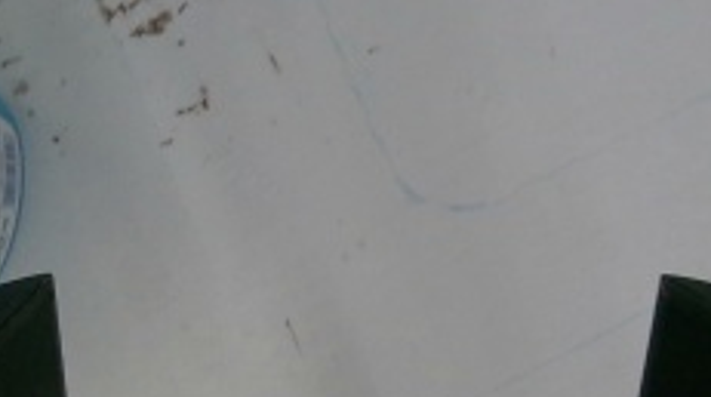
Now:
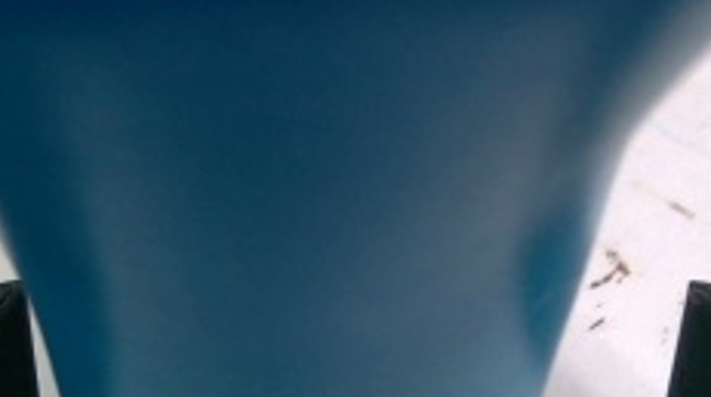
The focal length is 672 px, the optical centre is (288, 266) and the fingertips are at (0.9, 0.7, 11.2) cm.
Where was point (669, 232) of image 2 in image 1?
[254, 80]
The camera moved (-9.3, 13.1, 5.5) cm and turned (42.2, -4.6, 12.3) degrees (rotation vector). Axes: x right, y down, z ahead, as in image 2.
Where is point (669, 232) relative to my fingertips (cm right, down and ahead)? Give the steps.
Same point in image 1: (254, 80)
Lens distortion: small
Corrected for the turn = (254, 80) rotated by (-42.2, 4.6, -12.3) degrees = (326, 607)
Parallax in y = 607 − 232 = 375 px
Pixels from centre = 607 − 266 = 341 px
Depth = (focal length × move down − pixels from centre × move ahead) ÷ parallax = (672 × 13.1 − 341 × 5.5) ÷ 375 = (8803.2 − 1875.5) ÷ 375 = 6927.7 ÷ 375 = 18.5 cm
Right of the camera = (x − centre x) × depth ÷ focal length = (669 − 288) × 18.5 ÷ 672 = 10.5 cm
Down from the camera = (y − centre y) × depth ÷ focal length = (232 − 266) × 18.5 ÷ 672 = -0.9 cm
From the fingertips = (right, down, depth) − fingertips = (10.5, -0.9, 18.5) − (0.9, 0.7, 11.2) = (9.6, -1.6, 7.3) cm
Would closing now pinch that exact spot? no
